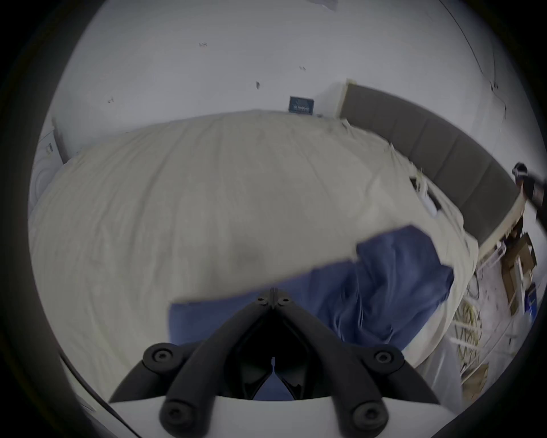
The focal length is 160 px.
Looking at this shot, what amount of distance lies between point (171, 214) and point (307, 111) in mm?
1101

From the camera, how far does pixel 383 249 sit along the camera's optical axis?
0.213m

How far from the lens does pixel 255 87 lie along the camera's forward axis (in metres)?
0.756

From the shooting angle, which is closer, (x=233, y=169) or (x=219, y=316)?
(x=219, y=316)

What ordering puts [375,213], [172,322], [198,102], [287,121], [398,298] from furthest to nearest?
1. [198,102]
2. [287,121]
3. [375,213]
4. [398,298]
5. [172,322]

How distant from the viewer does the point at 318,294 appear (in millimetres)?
170

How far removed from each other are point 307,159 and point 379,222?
0.787 ft

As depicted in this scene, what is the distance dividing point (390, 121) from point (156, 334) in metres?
1.018

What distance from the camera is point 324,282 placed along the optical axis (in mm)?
184

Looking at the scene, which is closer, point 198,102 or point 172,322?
point 172,322

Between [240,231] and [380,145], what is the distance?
74.3cm

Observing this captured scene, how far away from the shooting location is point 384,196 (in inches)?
13.32

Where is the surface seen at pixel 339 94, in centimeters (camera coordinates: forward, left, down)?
(87.1, -47.1, -89.7)

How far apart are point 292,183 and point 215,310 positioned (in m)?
0.264

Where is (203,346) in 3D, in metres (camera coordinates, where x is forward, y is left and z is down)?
(0.049, 0.029, 0.053)

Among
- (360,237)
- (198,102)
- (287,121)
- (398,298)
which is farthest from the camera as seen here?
(198,102)

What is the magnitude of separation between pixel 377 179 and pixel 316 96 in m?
0.873

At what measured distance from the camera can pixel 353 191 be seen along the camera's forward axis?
0.335 meters

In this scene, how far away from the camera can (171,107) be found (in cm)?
68.8

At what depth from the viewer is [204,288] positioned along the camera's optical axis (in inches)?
6.67

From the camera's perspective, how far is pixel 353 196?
32.4cm

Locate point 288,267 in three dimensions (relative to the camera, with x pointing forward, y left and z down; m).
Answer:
(0.203, -0.019, 0.062)

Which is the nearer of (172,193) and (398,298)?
(398,298)
